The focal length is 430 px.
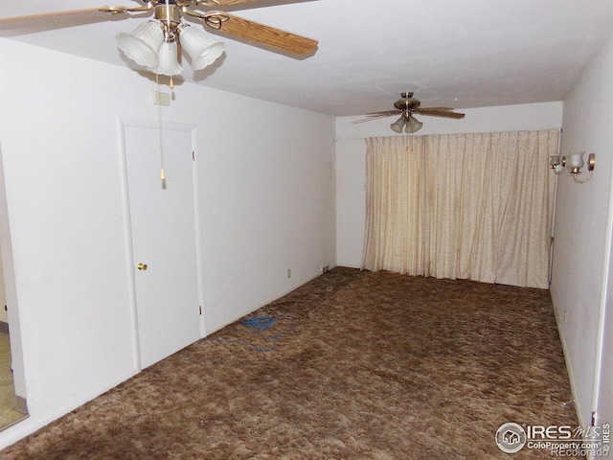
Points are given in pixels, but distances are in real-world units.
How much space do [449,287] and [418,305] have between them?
896 mm

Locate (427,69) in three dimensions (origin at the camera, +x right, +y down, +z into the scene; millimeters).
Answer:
(944, -1250, 3385)

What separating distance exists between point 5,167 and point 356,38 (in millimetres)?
2200

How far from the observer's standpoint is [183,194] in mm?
3906

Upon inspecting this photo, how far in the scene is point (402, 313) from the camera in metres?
4.88

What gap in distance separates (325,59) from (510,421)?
273 cm

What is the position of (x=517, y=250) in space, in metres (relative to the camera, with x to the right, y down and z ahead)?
(2.82, 0.27, 5.79)

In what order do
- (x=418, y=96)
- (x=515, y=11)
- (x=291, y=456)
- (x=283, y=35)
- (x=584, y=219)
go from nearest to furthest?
(x=283, y=35)
(x=515, y=11)
(x=291, y=456)
(x=584, y=219)
(x=418, y=96)

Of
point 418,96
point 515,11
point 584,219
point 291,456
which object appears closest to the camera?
point 515,11

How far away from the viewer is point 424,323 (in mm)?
4594

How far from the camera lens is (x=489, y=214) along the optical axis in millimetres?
5883

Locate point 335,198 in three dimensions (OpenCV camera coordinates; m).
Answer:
(0.47, -0.50, 6.98)

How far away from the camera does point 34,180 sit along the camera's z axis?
271 cm

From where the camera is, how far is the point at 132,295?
346 cm

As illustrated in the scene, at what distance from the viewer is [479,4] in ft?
6.69

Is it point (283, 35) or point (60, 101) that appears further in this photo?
point (60, 101)

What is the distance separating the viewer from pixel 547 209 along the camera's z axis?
555 centimetres

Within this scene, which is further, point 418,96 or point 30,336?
point 418,96

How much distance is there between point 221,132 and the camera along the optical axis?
4.32m

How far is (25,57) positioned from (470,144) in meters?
5.11

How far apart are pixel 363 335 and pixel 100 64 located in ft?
10.6

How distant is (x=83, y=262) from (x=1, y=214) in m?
0.61

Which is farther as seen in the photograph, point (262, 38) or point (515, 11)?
point (515, 11)
